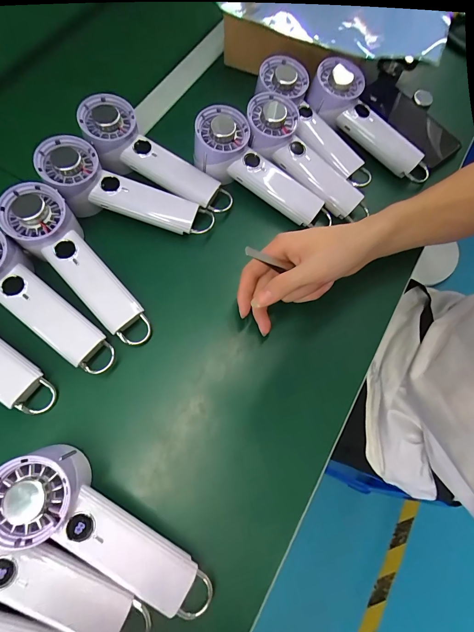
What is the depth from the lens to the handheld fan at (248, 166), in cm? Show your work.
Edges: (203, 108), (311, 226)
Real size across the line of sight ≈ 19.4 cm
Apparent size = √((311 − 203)² + (226 − 108)²) = 160 px
Focal length ≈ 310 px
Depth = focal length × real size / apparent size = 310 × 19.4 / 160 = 37.6 cm
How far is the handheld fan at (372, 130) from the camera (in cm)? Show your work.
Edges: (316, 70), (428, 177)
Real size across the line of sight ≈ 20.1 cm
Apparent size = √((428 − 316)² + (177 − 70)²) = 155 px
Depth = focal length × real size / apparent size = 310 × 20.1 / 155 = 40.2 cm
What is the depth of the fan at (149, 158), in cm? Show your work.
Edges: (87, 98), (221, 213)
Real size across the line of sight ≈ 21.5 cm
Apparent size = √((221 − 87)² + (213 − 98)²) = 177 px
Depth = focal length × real size / apparent size = 310 × 21.5 / 177 = 37.7 cm
